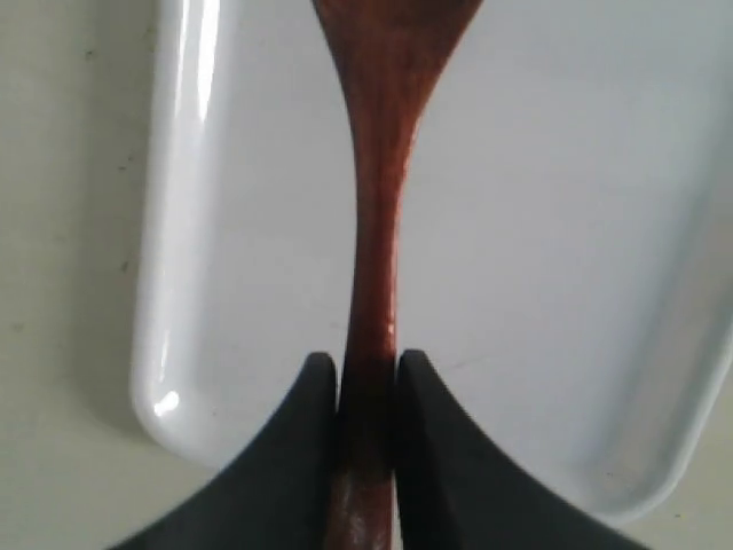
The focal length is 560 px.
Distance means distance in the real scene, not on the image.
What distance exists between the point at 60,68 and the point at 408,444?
0.153 metres

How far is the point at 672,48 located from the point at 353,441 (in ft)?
0.496

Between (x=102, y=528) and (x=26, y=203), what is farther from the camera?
(x=102, y=528)

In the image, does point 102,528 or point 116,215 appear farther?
point 102,528

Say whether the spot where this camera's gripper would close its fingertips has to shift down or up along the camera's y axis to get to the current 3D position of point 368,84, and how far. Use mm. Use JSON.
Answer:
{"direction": "up", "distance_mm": 63}

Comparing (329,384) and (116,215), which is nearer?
(329,384)

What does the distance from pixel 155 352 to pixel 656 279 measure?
6.73 inches

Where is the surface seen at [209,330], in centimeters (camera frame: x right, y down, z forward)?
(-5.3, 2.7, 19.3)

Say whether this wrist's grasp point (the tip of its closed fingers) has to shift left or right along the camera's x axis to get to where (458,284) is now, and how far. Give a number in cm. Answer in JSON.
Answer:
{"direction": "right", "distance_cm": 3.2}

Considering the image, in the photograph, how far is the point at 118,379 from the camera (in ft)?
0.650

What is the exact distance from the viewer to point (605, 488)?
8.44 inches

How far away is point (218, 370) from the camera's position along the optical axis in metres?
0.197

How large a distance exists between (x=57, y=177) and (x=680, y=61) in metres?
0.195

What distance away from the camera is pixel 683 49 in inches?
6.77

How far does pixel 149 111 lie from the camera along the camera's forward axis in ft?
0.570

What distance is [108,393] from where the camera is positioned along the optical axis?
7.85 inches

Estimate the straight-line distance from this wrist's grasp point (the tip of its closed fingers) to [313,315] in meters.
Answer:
0.075

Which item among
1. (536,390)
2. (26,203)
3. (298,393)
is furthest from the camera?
(536,390)

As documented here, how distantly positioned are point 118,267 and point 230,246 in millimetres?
38

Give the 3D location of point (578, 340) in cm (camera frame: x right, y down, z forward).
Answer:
(7.5, 3.2, 19.9)

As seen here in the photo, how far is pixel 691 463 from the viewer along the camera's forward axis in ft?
0.704

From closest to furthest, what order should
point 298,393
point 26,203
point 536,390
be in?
1. point 298,393
2. point 26,203
3. point 536,390

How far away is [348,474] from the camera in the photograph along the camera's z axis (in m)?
0.102

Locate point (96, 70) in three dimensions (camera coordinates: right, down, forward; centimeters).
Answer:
(-8.0, -5.4, 17.0)

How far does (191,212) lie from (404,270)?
71 millimetres

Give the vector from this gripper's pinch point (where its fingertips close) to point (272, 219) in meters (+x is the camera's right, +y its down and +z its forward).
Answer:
(-0.030, -0.042, 0.063)

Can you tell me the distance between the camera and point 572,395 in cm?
20.5
